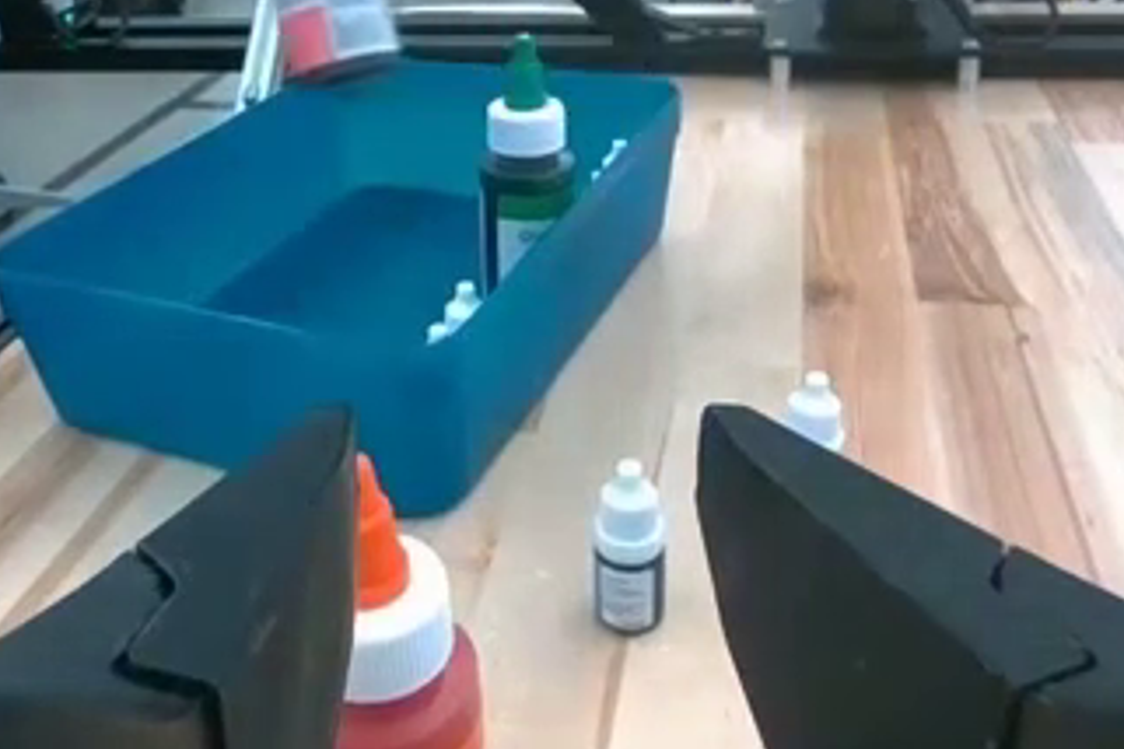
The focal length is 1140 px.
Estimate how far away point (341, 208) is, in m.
0.58
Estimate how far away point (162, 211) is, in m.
0.48
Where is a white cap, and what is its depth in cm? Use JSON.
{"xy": [632, 519], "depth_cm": 29.7}
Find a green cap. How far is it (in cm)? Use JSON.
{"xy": [530, 82], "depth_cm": 39.9}
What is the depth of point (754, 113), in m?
0.65
